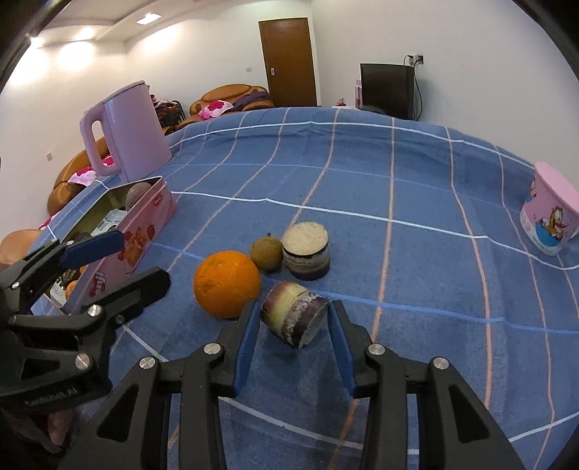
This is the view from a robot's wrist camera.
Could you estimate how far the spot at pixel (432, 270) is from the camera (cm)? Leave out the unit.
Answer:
15.0
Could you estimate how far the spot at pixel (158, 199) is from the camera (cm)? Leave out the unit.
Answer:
22.4
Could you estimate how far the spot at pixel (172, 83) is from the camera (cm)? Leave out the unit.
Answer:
281.1
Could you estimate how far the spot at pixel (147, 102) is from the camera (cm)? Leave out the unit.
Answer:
31.9
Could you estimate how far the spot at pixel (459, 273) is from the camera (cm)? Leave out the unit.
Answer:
14.2
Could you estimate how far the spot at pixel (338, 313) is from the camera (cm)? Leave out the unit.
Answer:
10.3
